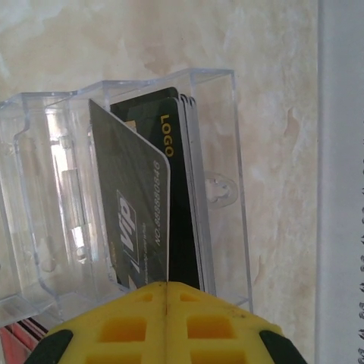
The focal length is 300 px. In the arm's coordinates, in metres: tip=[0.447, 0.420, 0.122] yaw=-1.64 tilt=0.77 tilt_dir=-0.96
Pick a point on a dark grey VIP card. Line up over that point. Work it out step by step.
Dark grey VIP card: pixel (131, 220)
Going straight down, the gripper lands at: (58, 245)
Gap right in the picture ≈ 0.001 m
Gap up in the picture ≈ 0.022 m
Picture right, in the arm's axes = (cos(yaw), sin(yaw)) = (cos(-1.64), sin(-1.64)) = (-0.069, -0.998)
Picture up, in the arm's axes = (-sin(yaw), cos(yaw)) = (0.998, -0.069)
Move = gap right × picture right + gap up × picture up = 0.001 × (-0.069, -0.998) + 0.022 × (0.998, -0.069) = (0.022, -0.003) m
New position = tip + move = (0.447, 0.420) + (0.022, -0.003) = (0.469, 0.417) m
Length of the move = √(0.022² + (-0.003)²) = 0.022 m
Lined up before moving (within 0.02 m)? 0.022 ≥ 0.02, so no
